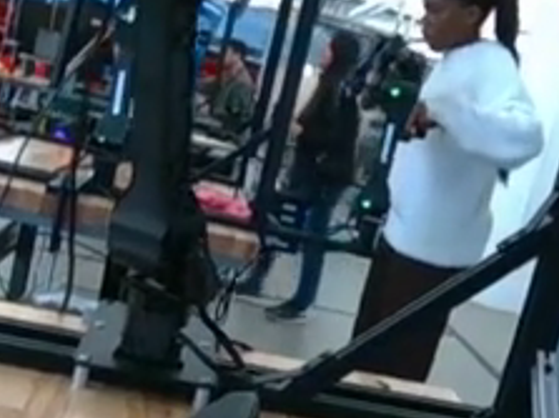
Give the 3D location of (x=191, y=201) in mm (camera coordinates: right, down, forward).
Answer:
(-73, -5, 713)

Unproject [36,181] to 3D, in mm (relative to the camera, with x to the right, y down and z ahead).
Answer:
(-526, -55, 1853)

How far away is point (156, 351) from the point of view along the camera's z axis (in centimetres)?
74.7

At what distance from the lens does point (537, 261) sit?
75.6 centimetres

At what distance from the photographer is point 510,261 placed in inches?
29.54

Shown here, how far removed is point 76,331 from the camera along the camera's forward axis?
0.804m

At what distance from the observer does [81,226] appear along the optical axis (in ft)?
5.775

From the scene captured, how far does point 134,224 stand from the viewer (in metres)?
0.705

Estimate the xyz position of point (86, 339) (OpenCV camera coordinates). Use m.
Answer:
(-0.177, 0.122, 0.766)

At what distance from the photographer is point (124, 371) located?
0.725m

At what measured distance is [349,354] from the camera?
2.506 ft

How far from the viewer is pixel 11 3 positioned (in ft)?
15.574
